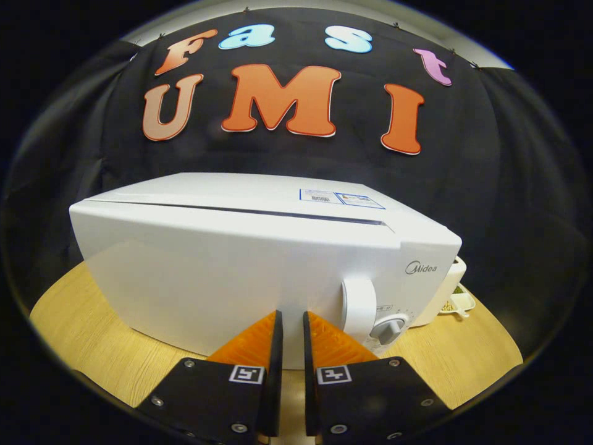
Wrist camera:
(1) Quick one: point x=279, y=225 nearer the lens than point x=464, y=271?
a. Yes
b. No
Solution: a
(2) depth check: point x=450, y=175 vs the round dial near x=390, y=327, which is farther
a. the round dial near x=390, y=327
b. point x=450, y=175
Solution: b
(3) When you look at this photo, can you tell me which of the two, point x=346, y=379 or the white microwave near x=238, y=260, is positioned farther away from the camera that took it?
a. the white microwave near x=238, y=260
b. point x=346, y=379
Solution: a
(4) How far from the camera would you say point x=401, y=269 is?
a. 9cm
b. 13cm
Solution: b
